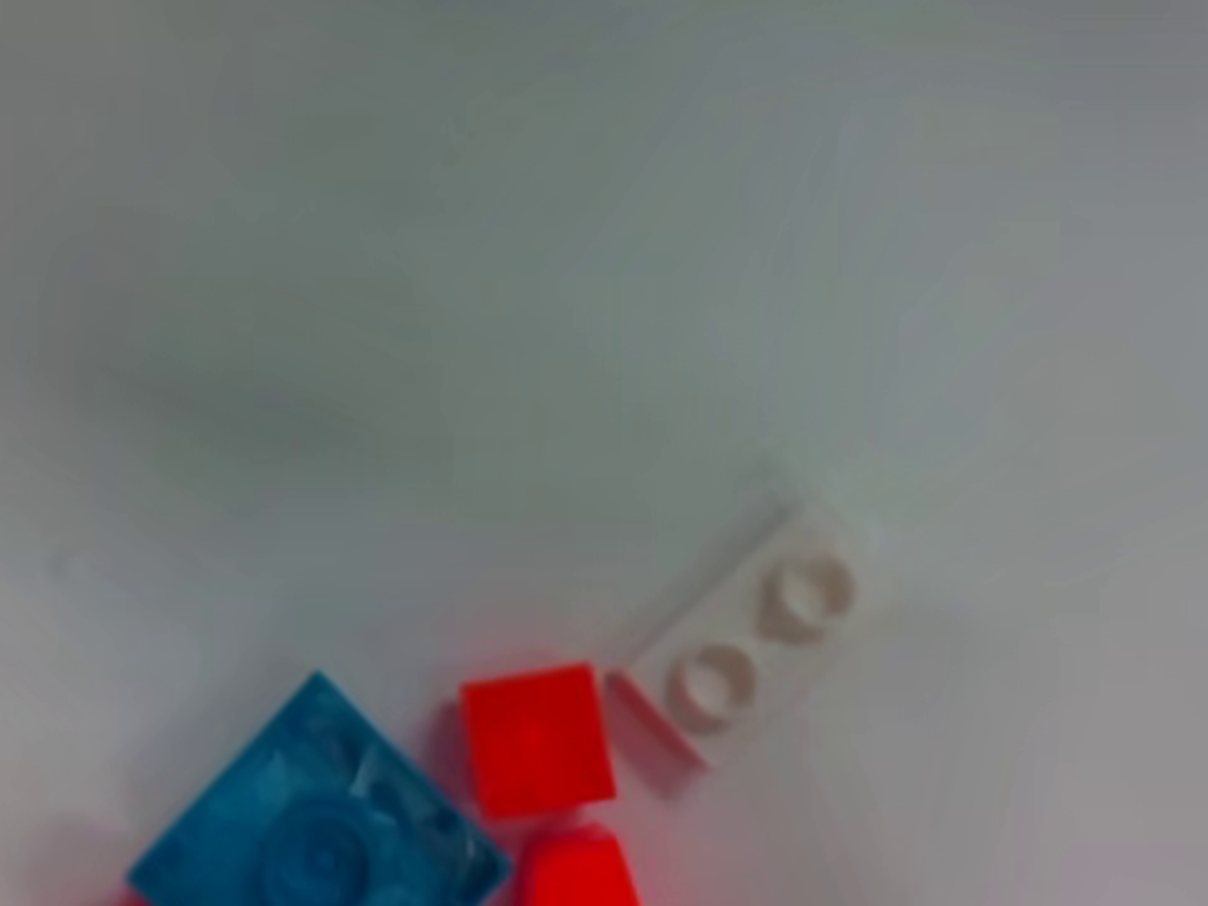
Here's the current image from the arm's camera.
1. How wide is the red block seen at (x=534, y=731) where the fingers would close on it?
15 mm.
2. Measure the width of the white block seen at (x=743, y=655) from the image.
16 mm.
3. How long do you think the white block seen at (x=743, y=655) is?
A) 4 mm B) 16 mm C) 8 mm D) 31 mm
D
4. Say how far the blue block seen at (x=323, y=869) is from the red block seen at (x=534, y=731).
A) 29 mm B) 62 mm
A
